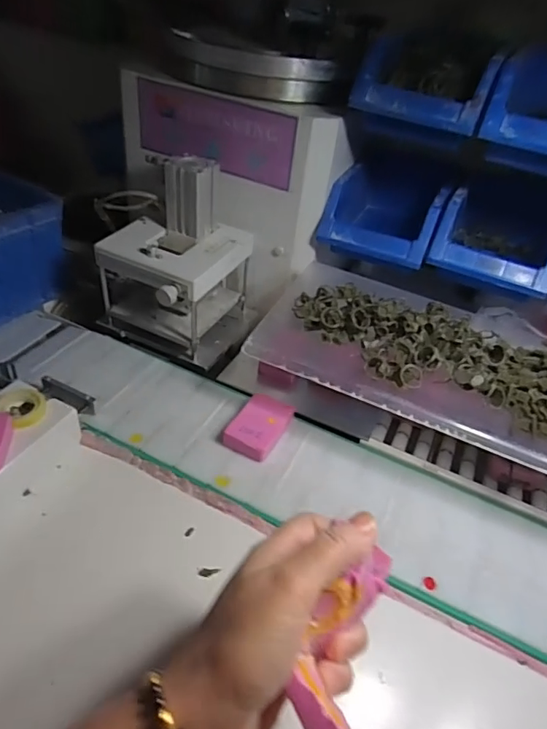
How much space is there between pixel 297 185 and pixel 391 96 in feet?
0.411

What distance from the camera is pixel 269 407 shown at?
1.634ft

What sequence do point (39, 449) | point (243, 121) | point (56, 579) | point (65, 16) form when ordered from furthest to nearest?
point (65, 16) → point (243, 121) → point (39, 449) → point (56, 579)

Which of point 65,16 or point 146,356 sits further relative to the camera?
point 65,16

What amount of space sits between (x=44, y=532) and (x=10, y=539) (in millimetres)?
25

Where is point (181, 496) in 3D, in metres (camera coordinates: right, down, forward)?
(-0.081, 0.116, 0.437)

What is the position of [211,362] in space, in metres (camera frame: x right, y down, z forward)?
(-0.071, -0.002, 0.572)

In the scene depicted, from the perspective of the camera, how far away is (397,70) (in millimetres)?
483

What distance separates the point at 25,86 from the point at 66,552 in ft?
3.238

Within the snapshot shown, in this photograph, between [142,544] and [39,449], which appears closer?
[142,544]

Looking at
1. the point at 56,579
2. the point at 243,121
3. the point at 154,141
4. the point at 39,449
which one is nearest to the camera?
the point at 56,579

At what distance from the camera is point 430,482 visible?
18.40 inches

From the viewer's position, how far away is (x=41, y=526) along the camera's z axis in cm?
40.3

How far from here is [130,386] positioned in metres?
0.520

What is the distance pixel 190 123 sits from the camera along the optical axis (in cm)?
54.9

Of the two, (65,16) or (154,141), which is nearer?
(154,141)

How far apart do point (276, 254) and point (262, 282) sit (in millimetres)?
42

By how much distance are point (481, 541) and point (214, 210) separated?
44.3cm

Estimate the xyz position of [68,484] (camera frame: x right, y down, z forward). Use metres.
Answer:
(-0.180, 0.105, 0.435)

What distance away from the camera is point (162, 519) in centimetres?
42.1

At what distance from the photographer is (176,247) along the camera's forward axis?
1.905ft

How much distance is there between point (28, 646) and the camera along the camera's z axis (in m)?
0.338

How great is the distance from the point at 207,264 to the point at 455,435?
0.294m
